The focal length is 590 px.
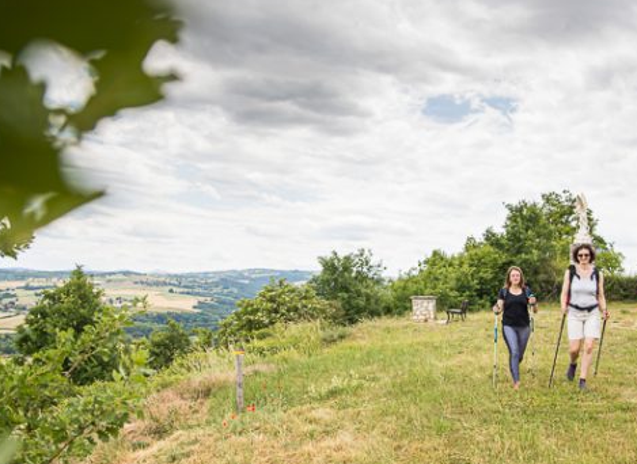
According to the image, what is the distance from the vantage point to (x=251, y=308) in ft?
68.7

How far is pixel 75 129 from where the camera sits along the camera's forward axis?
456 millimetres

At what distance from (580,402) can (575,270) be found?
177cm

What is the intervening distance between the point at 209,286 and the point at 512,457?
13.0 feet

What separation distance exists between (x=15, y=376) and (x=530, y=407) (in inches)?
254

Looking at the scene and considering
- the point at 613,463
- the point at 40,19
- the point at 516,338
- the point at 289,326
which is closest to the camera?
the point at 40,19

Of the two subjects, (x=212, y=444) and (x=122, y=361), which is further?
(x=212, y=444)

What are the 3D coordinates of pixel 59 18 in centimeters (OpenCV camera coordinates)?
(-17, -14, 39)

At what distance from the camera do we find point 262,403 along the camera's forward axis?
356 inches

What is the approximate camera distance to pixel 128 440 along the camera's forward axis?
8.08 m

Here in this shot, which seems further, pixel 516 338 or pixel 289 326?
pixel 289 326

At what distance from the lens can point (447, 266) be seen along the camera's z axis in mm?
31089

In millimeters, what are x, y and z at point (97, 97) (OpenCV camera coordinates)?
(-167, -104, 463)

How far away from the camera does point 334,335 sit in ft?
55.8

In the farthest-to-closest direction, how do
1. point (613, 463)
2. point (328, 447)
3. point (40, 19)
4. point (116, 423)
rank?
point (328, 447) → point (613, 463) → point (116, 423) → point (40, 19)

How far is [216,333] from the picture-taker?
71.2ft

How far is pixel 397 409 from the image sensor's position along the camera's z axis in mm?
7877

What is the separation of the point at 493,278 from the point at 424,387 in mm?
20239

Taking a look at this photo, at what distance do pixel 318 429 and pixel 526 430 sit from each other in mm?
2413

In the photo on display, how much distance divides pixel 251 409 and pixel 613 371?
20.1ft

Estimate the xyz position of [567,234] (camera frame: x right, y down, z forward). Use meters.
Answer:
(17.57, 0.16, 40.02)

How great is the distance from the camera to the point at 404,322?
20.5 m

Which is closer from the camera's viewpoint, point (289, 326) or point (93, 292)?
point (93, 292)
